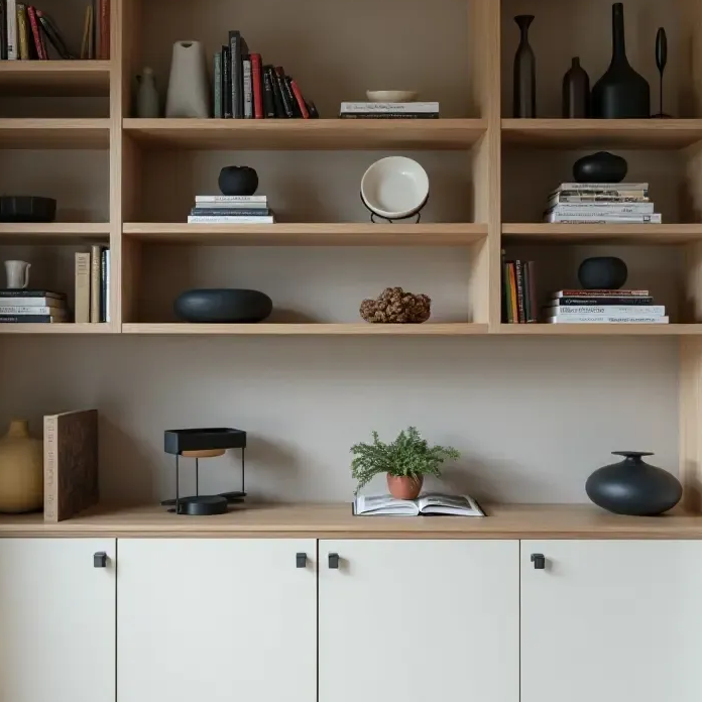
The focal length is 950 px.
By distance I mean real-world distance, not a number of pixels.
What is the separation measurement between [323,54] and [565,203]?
3.19 ft

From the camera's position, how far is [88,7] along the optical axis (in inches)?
120

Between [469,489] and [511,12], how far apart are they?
1.62 m

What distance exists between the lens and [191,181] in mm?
3223

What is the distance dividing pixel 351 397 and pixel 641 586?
3.56ft

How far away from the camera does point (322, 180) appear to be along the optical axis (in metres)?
3.23

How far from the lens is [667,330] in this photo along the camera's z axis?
9.62 feet

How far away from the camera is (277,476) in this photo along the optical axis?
323cm

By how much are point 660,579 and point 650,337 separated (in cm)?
83

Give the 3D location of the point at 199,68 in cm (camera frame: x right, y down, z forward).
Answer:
(-48, -90, 301)

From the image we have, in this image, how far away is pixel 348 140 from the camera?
9.98 feet

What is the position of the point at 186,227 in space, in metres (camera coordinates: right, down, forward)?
(-0.50, -0.37, 2.87)

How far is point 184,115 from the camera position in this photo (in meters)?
2.99

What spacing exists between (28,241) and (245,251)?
0.72m

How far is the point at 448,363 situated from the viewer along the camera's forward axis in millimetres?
3244

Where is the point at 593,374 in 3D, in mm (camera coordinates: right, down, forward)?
(820, 80, 3258)

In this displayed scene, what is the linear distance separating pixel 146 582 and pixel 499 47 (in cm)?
193

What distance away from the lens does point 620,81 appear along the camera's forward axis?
3015mm
